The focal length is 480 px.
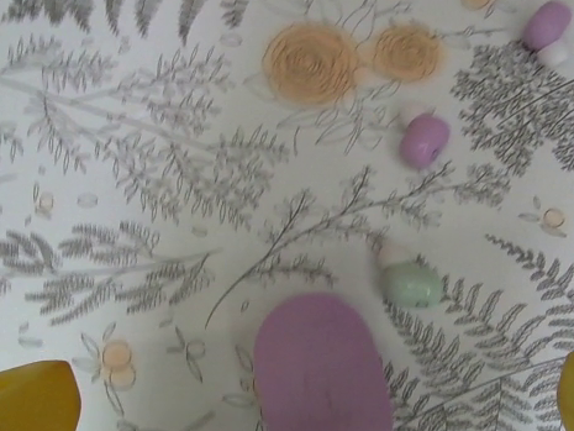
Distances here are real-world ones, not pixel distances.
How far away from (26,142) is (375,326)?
0.526 ft

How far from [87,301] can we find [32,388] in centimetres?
10.5

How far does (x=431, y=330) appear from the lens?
0.581ft

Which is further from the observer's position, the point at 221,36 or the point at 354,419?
the point at 221,36

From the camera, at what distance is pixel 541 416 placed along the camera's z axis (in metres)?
0.17

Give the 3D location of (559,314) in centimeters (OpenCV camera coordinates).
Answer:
(10.2, 3.7, 17.6)

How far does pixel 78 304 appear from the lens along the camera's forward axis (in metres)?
0.19

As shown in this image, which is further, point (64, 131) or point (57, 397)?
point (64, 131)

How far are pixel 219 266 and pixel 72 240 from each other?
0.195ft

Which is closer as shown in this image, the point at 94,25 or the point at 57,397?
the point at 57,397

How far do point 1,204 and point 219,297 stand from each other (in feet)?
0.32

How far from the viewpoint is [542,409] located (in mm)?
169

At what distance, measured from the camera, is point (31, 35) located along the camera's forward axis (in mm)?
214

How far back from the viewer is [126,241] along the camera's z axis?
0.19m

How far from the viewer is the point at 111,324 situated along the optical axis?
18.4 cm

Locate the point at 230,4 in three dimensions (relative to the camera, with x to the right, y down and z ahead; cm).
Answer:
(-2.5, -9.4, 21.2)

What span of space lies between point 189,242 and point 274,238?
0.109ft

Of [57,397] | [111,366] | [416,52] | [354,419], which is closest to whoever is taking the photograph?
[57,397]

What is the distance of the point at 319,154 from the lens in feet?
0.64

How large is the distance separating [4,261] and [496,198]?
195 millimetres

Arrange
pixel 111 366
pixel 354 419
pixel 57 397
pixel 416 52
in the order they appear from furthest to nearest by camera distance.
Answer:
pixel 416 52, pixel 111 366, pixel 354 419, pixel 57 397

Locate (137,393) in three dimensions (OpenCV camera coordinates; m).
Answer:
(-0.054, 0.065, 0.178)

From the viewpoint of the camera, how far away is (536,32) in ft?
0.63
